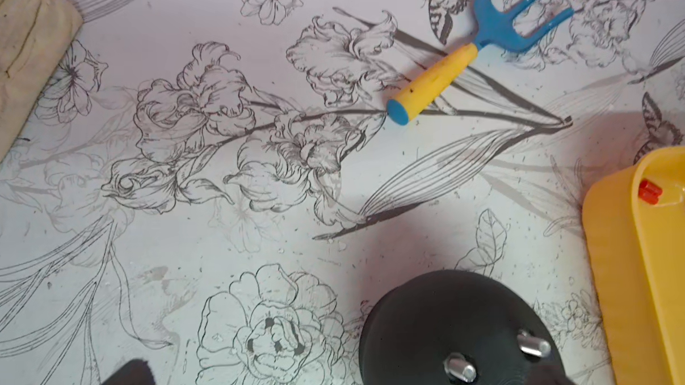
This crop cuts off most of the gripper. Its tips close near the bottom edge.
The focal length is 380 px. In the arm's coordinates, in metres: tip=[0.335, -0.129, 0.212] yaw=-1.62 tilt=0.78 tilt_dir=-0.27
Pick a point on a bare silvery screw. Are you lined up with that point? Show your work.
Bare silvery screw: pixel (460, 369)
Going straight down, the gripper lands at: (285, 320)
Offset right in the image ≈ 0.075 m
Offset up in the image ≈ -0.014 m
Image right, in the arm's axes = (cos(yaw), sin(yaw)) = (cos(-1.62), sin(-1.62)) = (-0.049, -0.999)
Image up, in the arm's axes = (-sin(yaw), cos(yaw)) = (0.999, -0.049)
Move = offset right × image right + offset up × image up = 0.075 × (-0.049, -0.999) + (-0.014) × (0.999, -0.049) = (-0.018, -0.074) m
Goal = tip + move = (0.335, -0.129) + (-0.018, -0.074) = (0.317, -0.203) m
Distance to move = √((-0.018)² + (-0.074)²) = 0.076 m
Lined up (within 0.02 m)? 0.076 ≥ 0.02, so no
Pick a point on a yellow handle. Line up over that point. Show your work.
Yellow handle: pixel (430, 83)
Going straight down, the gripper lands at: (285, 320)
Offset right in the image ≈ 0.114 m
Offset up in the image ≈ 0.177 m
Image right, in the arm's axes = (cos(yaw), sin(yaw)) = (cos(-1.62), sin(-1.62)) = (-0.049, -0.999)
Image up, in the arm's axes = (-sin(yaw), cos(yaw)) = (0.999, -0.049)
Move = offset right × image right + offset up × image up = 0.114 × (-0.049, -0.999) + 0.177 × (0.999, -0.049) = (0.171, -0.123) m
Goal = tip + move = (0.335, -0.129) + (0.171, -0.123) = (0.506, -0.252) m
Distance to move = √(0.171² + (-0.123)²) = 0.211 m
Lined up before moving (within 0.02 m)? 0.211 ≥ 0.02, so no
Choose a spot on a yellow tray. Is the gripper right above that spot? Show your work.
Yellow tray: pixel (684, 272)
Going straight down, the gripper lands at: (285, 320)
Offset right in the image ≈ 0.369 m
Offset up in the image ≈ 0.031 m
Image right, in the arm's axes = (cos(yaw), sin(yaw)) = (cos(-1.62), sin(-1.62)) = (-0.049, -0.999)
Image up, in the arm's axes = (-sin(yaw), cos(yaw)) = (0.999, -0.049)
Move = offset right × image right + offset up × image up = 0.369 × (-0.049, -0.999) + 0.031 × (0.999, -0.049) = (0.013, -0.370) m
Goal = tip + move = (0.335, -0.129) + (0.013, -0.370) = (0.348, -0.499) m
Distance to move = √(0.013² + (-0.370)²) = 0.370 m
Lined up (within 0.02 m)? 0.370 ≥ 0.02, so no
